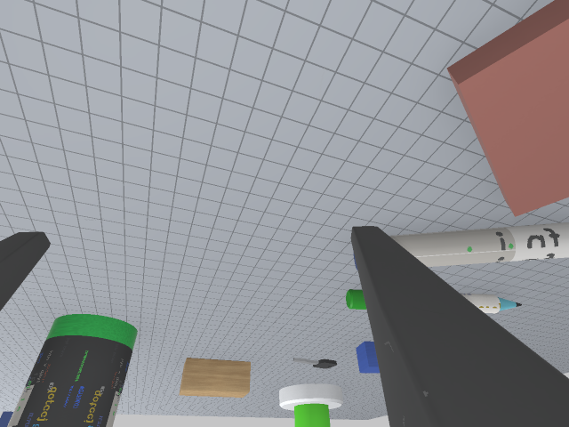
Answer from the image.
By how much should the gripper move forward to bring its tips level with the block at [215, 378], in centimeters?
8.8
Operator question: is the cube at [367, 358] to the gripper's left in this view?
Nope.
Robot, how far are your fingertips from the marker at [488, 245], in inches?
5.1
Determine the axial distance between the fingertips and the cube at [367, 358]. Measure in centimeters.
8.1
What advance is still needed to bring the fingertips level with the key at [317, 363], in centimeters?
10.8
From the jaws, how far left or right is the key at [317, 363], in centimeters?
6.0 to the right
